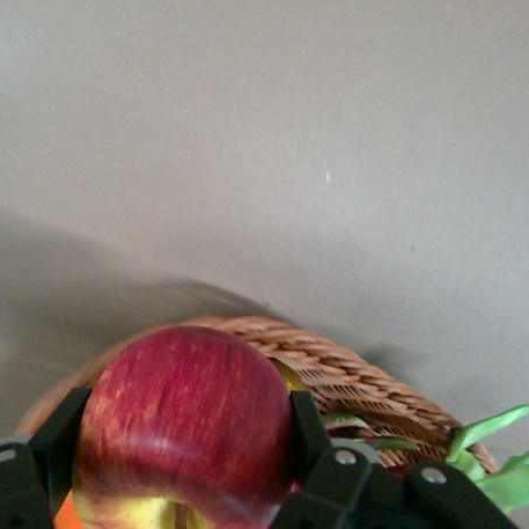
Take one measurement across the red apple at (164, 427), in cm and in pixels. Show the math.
Physical span ≈ 6.2 cm
Edge pixels: (79, 427), (291, 427)
Span in the image = 291 − 79 = 212 px
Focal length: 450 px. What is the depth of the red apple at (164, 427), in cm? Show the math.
Distance = focal length × physical span / span in the image = 450 × 6.2 / 212 = 13.2 cm
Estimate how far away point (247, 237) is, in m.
0.29
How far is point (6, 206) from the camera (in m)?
0.26
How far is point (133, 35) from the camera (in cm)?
25.2
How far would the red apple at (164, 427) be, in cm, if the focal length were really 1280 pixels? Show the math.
Distance = focal length × physical span / span in the image = 1280 × 6.2 / 212 = 37.4 cm
